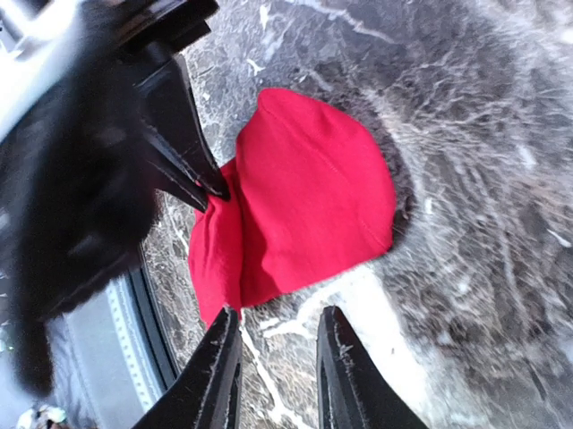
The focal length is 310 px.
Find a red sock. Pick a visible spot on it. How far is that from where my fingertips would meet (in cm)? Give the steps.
Where the fingertips would meet: at (281, 324), depth ~ 8.1 cm
Red sock: at (309, 214), depth ~ 13.2 cm
Forward = object depth - fingertip depth = 13.2 - 8.1 = 5.1 cm
Right of the fingertips ~ 1.3 cm
Down from the fingertips ~ -3.0 cm
Straight-line distance = sqrt(forward**2 + right**2 + down**2) = sqrt(5.1**2 + 1.3**2 + (-3.0)**2) = 6.1 cm
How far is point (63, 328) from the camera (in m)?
0.721
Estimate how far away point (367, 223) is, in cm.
11.5
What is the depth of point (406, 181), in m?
0.108
